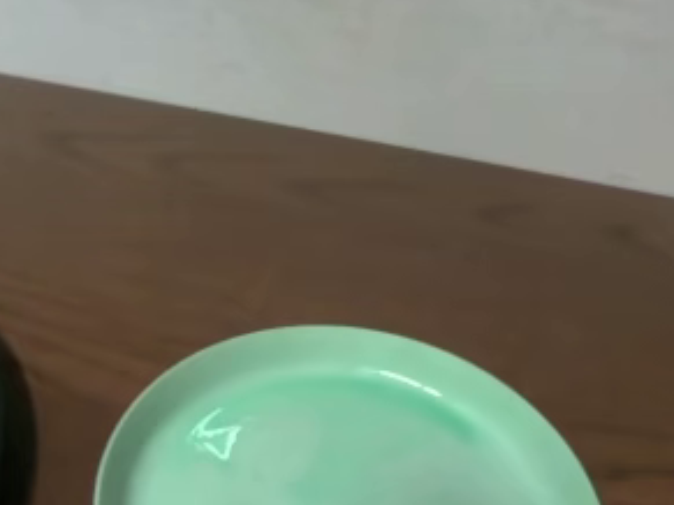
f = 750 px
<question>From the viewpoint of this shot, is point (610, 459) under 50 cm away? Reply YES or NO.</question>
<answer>YES</answer>
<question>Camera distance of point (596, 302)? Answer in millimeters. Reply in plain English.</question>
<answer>Looking through the camera, point (596, 302) is about 450 mm away.</answer>
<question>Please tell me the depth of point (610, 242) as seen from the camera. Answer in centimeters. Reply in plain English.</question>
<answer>The depth of point (610, 242) is 51.6 cm.</answer>
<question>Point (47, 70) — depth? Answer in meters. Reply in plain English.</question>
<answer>Point (47, 70) lies at roughly 0.647 m from the camera.</answer>
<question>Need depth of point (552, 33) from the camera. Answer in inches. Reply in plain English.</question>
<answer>From where the picture was taken, point (552, 33) is about 21.2 in away.</answer>
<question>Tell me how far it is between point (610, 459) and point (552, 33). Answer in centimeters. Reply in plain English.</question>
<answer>The straight-line distance between point (610, 459) and point (552, 33) is 32.1 cm.</answer>
